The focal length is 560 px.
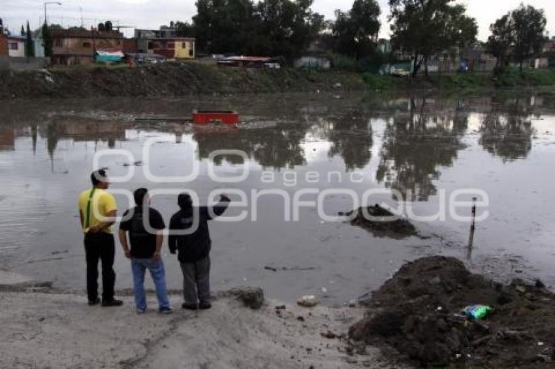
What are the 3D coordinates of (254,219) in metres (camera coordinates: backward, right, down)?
(-13.06, -0.53, 0.82)

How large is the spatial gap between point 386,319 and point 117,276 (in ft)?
15.3

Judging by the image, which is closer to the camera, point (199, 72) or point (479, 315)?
point (479, 315)

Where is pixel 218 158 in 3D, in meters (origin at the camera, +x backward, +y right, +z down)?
(-21.23, -2.25, -1.01)

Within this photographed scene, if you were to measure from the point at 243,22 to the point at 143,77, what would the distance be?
2603 centimetres

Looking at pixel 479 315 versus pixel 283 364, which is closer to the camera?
pixel 283 364

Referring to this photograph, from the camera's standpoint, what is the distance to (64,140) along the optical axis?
25.2 m

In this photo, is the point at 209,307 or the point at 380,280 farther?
the point at 380,280

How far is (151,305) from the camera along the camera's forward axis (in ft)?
24.0

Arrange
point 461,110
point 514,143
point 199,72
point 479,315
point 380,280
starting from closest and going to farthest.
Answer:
1. point 479,315
2. point 380,280
3. point 514,143
4. point 461,110
5. point 199,72

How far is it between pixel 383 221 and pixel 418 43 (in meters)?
70.4

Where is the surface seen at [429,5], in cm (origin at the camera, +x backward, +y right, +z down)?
(-7919, 2153, -2542)

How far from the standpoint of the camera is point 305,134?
29109 millimetres

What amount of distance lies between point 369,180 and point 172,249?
11675 millimetres

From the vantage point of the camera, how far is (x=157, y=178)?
17312mm

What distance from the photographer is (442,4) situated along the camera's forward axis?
260 ft

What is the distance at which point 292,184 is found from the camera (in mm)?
16781

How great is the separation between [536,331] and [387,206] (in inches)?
316

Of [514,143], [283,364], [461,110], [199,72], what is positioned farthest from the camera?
[199,72]

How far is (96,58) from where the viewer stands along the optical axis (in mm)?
61688

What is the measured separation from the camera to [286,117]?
37781 millimetres

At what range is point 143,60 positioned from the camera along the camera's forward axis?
6231 cm

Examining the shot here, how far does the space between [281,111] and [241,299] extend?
35.3m
